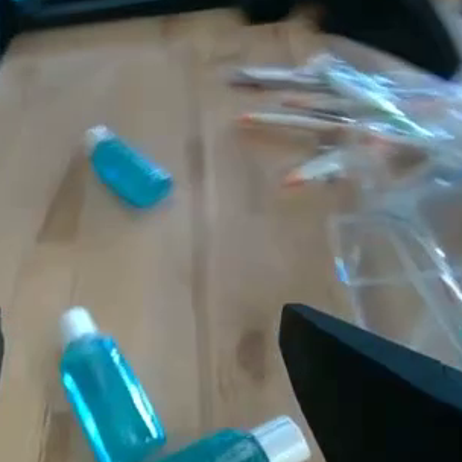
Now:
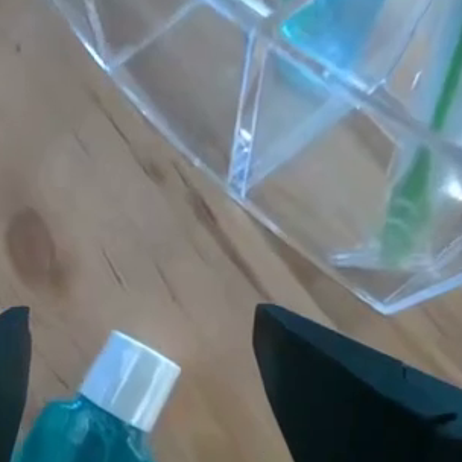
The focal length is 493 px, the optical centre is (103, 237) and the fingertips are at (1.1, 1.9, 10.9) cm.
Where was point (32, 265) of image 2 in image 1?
[248, 362]
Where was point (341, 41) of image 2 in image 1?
out of view
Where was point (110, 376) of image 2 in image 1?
[271, 431]
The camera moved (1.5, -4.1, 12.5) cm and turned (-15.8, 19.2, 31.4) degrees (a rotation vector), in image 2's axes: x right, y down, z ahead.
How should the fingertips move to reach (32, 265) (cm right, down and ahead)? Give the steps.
Match in image 1: (248, 362)
Lens distortion: small
Without the rotation = (248, 362) rotated by (15.8, -19.2, -31.4) degrees = (90, 182)
Disparity in y = 182 - 265 = -83 px
Pixels from centre = 182 - 237 = -55 px
Depth = (focal length * move down - pixels from centre * move ahead) / disparity = (493 * (-4.1) - (-55) * 12.5) / (-83) = (-2021.3 - (-687.5)) / (-83) = -1333.8 / (-83) = 16.1 cm
Right of the camera = (x - centre x) * depth / focal length = (32 - 103) * 16.1 / 493 = -2.3 cm
Down from the camera = (y - centre y) * depth / focal length = (265 - 237) * 16.1 / 493 = 0.9 cm
From the fingertips = (right, down, depth) - fingertips = (-2.3, 0.9, 16.1) - (1.1, 1.9, 10.9) = (-3.4, -1.0, 5.2) cm
Would the fingertips close on that exact spot? no
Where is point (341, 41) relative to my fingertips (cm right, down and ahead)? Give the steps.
Match in image 1: out of view, so can't triangulate
Estimated depth: about 16.0 cm
Right of the camera = (x - centre x) * depth / focal length = (341 - 103) * 16.0 / 493 = 7.7 cm
Down from the camera = (y - centre y) * depth / focal length = (41 - 237) * 16.0 / 493 = -6.4 cm
From the fingertips = (right, down, depth) - fingertips = (7.7, -6.4, 16.0) - (1.1, 1.9, 10.9) = (6.6, -8.3, 5.1) cm
Would the fingertips close on that exact spot? no
